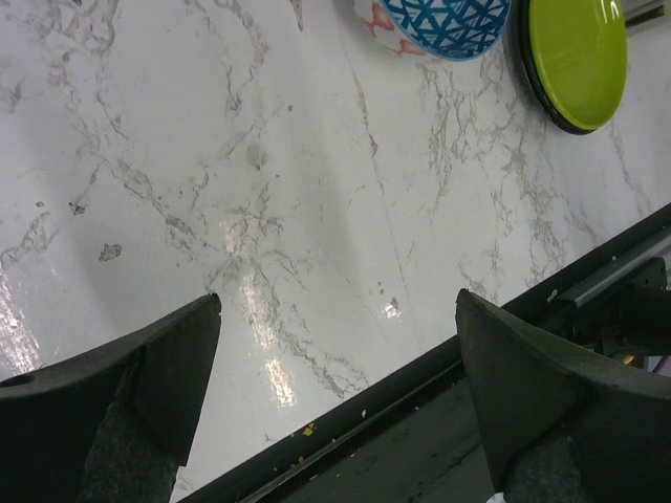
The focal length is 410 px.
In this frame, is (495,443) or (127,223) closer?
(495,443)

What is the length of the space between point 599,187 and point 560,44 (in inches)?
5.93

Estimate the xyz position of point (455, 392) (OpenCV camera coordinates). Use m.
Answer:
(0.090, 0.111, 0.325)

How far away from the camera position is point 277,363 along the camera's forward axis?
24.9 cm

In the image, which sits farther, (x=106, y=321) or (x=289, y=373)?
(x=289, y=373)

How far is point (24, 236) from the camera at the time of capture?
0.604 ft

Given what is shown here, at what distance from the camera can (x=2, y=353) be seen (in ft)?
0.59

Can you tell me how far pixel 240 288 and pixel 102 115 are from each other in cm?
11.2

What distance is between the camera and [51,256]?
190 millimetres

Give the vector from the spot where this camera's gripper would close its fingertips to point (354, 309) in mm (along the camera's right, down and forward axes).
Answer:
(11, 19, 127)

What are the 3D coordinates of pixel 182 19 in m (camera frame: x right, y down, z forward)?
(-0.084, -0.123, 0.215)

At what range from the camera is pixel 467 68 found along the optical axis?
321 mm

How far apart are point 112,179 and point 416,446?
0.27m

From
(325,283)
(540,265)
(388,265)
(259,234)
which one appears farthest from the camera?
(540,265)

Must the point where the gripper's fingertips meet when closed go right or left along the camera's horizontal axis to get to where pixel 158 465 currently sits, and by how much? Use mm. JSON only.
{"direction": "left", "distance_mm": 44}

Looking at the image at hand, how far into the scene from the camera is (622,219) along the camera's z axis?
452 mm

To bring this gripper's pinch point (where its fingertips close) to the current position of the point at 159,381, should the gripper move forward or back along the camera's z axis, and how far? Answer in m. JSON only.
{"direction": "back", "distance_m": 0.048}

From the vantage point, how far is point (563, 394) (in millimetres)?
78

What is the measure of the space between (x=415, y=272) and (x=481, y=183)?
98mm

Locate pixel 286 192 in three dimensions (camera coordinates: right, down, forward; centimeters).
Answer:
(-3.3, -3.7, 24.8)

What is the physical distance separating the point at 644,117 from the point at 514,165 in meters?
0.24

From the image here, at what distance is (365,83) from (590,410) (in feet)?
0.82

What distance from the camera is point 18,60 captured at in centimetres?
18.1

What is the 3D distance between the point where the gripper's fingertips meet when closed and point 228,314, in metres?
0.11

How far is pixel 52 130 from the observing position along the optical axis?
0.19 metres

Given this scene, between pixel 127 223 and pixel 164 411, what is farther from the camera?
pixel 127 223

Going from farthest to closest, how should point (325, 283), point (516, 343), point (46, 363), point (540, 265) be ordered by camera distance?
point (540, 265), point (325, 283), point (46, 363), point (516, 343)
